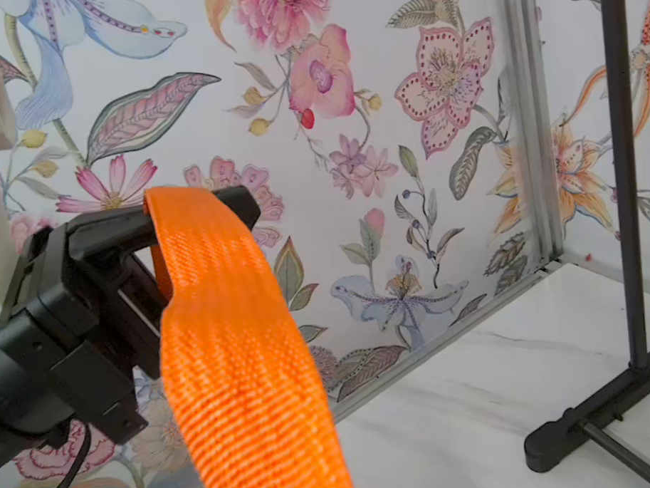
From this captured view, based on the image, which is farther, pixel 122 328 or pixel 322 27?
pixel 322 27

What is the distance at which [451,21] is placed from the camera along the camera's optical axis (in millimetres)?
632

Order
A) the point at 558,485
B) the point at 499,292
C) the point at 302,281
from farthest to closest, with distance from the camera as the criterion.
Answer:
the point at 499,292 → the point at 302,281 → the point at 558,485

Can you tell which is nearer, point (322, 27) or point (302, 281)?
point (322, 27)

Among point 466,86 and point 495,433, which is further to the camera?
point 466,86

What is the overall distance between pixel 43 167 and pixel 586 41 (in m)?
0.639

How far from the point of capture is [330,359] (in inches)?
27.53

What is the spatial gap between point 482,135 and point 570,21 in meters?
0.161

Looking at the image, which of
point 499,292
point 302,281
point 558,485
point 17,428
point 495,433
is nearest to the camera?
point 17,428

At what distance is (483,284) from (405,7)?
399 mm

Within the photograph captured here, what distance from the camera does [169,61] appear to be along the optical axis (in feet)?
1.729

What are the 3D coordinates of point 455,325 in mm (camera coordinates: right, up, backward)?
(216, -126, -771)

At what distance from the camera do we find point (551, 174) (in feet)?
2.394

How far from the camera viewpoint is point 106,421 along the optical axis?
0.174 meters

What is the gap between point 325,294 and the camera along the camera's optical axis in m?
0.671

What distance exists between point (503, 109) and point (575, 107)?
0.093 metres

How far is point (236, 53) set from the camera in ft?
1.801

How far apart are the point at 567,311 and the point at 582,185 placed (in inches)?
7.17

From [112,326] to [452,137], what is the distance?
0.578 m

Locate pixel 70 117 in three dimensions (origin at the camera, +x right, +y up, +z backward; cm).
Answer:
(-25.7, 11.6, -50.8)

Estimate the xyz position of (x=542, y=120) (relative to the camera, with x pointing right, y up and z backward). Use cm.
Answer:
(31.5, 16.3, -69.8)

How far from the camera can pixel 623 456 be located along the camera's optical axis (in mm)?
429

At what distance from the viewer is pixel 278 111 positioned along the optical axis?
0.583m
